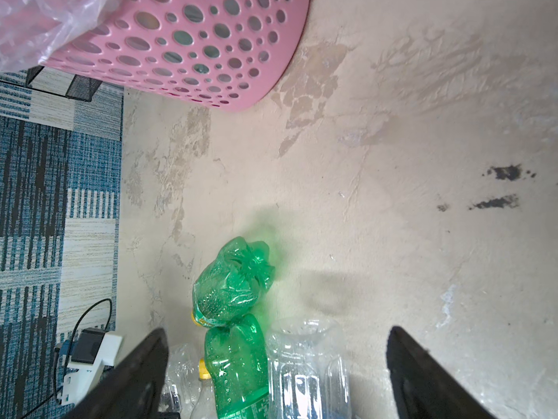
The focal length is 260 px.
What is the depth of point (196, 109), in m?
0.426
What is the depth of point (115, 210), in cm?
72.4
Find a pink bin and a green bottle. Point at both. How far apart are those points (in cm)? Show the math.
Pink bin: at (199, 39), depth ≈ 21.2 cm
Green bottle: at (232, 283), depth ≈ 23.3 cm
Offset across the image ≈ 19.2 cm
Depth offset = 23.3 - 21.2 = 2.1 cm
Total distance = sqrt(offset across the image^2 + depth offset^2) = sqrt(19.2^2 + 2.1^2) = 19.3 cm
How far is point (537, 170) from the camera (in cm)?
14.9
